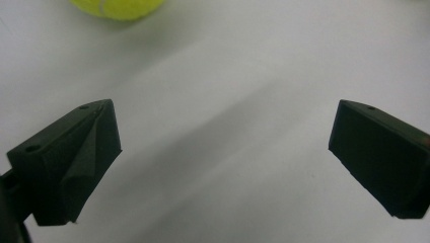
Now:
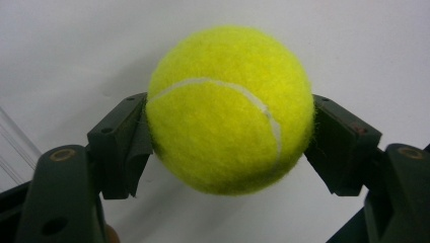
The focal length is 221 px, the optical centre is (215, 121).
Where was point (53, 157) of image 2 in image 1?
on the gripper
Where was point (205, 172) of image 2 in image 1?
moved
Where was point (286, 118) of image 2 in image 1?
out of view
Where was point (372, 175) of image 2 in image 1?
on the gripper
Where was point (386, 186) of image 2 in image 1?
on the gripper
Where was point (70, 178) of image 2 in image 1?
on the gripper
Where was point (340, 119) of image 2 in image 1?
on the gripper
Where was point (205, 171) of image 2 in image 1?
moved
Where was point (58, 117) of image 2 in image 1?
out of view
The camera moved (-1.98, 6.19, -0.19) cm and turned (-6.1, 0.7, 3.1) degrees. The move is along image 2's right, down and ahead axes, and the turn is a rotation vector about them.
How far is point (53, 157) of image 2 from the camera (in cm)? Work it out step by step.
Same point in image 1: it moves with the camera, so can't triangulate
Depth by eye: about 6.4 cm
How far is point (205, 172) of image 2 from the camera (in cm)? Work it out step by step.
Same point in image 1: it moved, so can't triangulate
Depth by eye: about 6.5 cm
